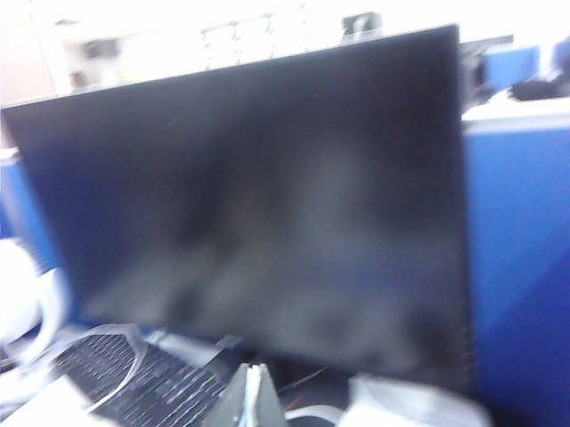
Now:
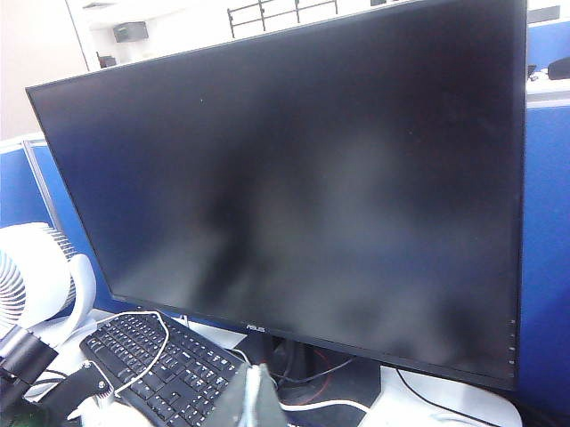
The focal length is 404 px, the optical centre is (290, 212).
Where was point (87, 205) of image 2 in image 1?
[61, 222]
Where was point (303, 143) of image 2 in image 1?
[274, 164]
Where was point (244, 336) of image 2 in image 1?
[215, 354]
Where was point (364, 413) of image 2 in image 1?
[335, 424]
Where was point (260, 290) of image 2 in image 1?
[233, 304]
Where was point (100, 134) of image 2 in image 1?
[76, 154]
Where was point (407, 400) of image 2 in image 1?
[375, 409]
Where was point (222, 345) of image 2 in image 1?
[192, 364]
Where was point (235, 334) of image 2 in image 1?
[206, 352]
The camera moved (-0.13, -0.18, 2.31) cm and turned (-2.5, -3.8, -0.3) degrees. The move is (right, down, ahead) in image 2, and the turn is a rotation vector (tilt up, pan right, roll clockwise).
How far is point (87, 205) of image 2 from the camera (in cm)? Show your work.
In image 1: (61, 222)
Lens distortion: small
Without the rotation = (61, 222) rotated by (2.5, 3.8, 0.3) degrees = (95, 203)
Disparity in x = 95 − 87 = 8 px, too small to triangulate
Estimated depth ≈ 52.6 cm
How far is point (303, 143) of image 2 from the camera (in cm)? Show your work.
In image 1: (274, 164)
Lens distortion: small
Without the rotation = (274, 164) rotated by (2.5, 3.8, 0.3) degrees = (301, 146)
Disparity in y = 146 − 143 = 3 px, too small to triangulate
Estimated depth ≈ 34.7 cm
